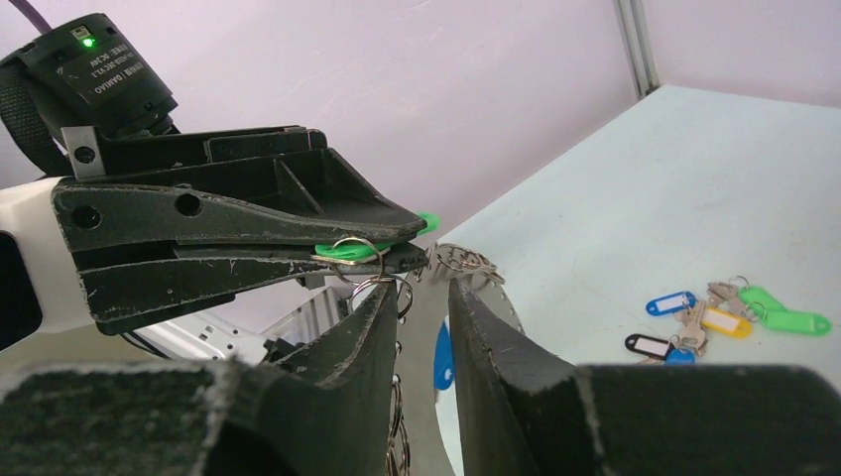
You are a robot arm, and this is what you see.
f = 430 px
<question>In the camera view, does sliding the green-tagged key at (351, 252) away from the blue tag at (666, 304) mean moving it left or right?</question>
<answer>left</answer>
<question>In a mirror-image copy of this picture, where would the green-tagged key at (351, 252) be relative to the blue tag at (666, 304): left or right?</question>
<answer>right</answer>
